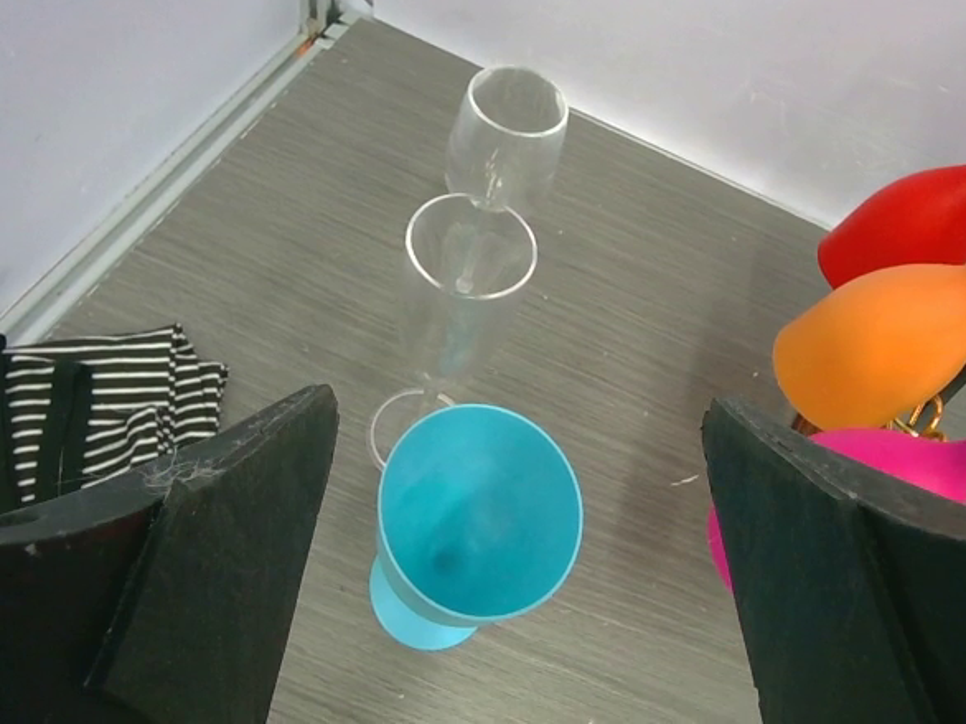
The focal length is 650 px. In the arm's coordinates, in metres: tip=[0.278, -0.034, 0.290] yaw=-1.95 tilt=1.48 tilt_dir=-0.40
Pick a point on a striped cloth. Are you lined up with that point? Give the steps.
Striped cloth: at (93, 406)
Spot straight below the gripper: (396, 617)
Offset right in the image: about -0.193 m
Offset up in the image: about 0.104 m
Image right, in the arm's axes = (cos(yaw), sin(yaw)) = (cos(-1.95), sin(-1.95)) = (-0.370, -0.929)
Image up, in the arm's axes = (-sin(yaw), cos(yaw)) = (0.929, -0.370)
Move = offset right * image right + offset up * image up = -0.193 * (-0.370, -0.929) + 0.104 * (0.929, -0.370) = (0.168, 0.141) m
Goal = tip + move = (0.278, -0.034) + (0.168, 0.141) = (0.446, 0.107) m
Length of the move = sqrt(0.168^2 + 0.141^2) = 0.219 m
Lined up (within 0.02 m)? 0.219 >= 0.02, so no
